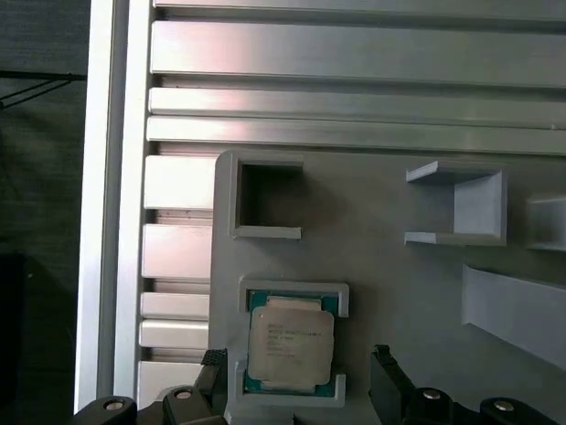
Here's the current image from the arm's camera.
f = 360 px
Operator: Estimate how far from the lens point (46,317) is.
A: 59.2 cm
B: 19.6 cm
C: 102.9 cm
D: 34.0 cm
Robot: C
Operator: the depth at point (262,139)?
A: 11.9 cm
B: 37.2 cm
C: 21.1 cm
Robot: C
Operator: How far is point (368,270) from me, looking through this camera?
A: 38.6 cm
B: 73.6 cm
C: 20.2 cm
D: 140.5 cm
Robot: C
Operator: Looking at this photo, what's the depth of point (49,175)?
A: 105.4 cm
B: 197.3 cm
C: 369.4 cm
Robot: A
